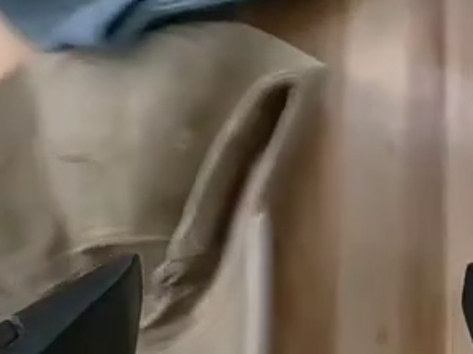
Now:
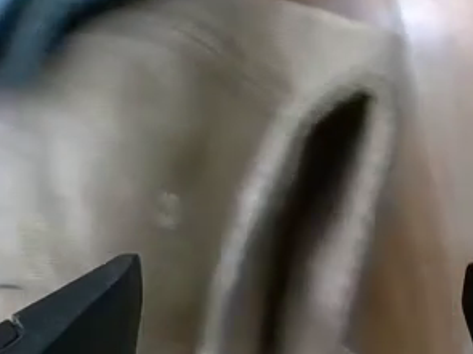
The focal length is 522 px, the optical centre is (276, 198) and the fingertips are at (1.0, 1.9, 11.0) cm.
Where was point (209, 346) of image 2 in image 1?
[187, 216]
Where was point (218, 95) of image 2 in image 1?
[226, 78]
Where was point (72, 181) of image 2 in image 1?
[135, 112]
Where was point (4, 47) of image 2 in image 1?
[116, 29]
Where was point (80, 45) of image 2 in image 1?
[157, 38]
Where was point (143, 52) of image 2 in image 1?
[191, 48]
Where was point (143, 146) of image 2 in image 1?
[179, 100]
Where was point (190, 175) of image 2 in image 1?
[200, 121]
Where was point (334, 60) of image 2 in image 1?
[284, 68]
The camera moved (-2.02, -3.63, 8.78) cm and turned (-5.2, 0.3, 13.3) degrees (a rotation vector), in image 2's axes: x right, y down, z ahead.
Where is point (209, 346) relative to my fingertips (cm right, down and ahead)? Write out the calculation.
Same point in image 1: (187, 216)
Lens distortion: small
With the camera's turn undone = (187, 216) rotated by (5.2, -0.3, -13.3) degrees = (185, 189)
Shift in y = 189 - 346 = -157 px
Pixels from centre = 189 - 198 = -9 px
Depth = (focal length · move down - pixels from centre · move ahead) / shift = (522 · (-3.63) - (-9) · 8.78) / (-157) = (-1894.86 - (-79.02)) / (-157) = -1815.84 / (-157) = 11.6 cm
Right of the camera = (x - centre x) · depth / focal length = (209 - 276) · 11.6 / 522 = -1.5 cm
Down from the camera = (y - centre y) · depth / focal length = (346 - 198) · 11.6 / 522 = 3.3 cm
From the fingertips = (right, down, depth) - fingertips = (-1.5, 3.3, 11.6) - (1.0, 1.9, 11.0) = (-2.5, 1.4, 0.6) cm
Between the fingers? maybe
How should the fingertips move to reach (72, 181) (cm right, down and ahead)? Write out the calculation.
Same point in image 1: (135, 112)
Lens distortion: small
With the camera's turn undone = (135, 112) rotated by (5.2, -0.3, -13.3) degrees = (108, 99)
Shift in y = 99 - 181 = -82 px
Pixels from centre = 99 - 198 = -99 px
Depth = (focal length · move down - pixels from centre · move ahead) / shift = (522 · (-3.63) - (-99) · 8.78) / (-82) = (-1894.86 - (-869.22)) / (-82) = -1025.64 / (-82) = 12.5 cm
Right of the camera = (x - centre x) · depth / focal length = (72 - 276) · 12.5 / 522 = -4.9 cm
Down from the camera = (y - centre y) · depth / focal length = (181 - 198) · 12.5 / 522 = -0.4 cm
From the fingertips = (right, down, depth) - fingertips = (-4.9, -0.4, 12.5) - (1.0, 1.9, 11.0) = (-5.9, -2.3, 1.5) cm
Between the fingers? no
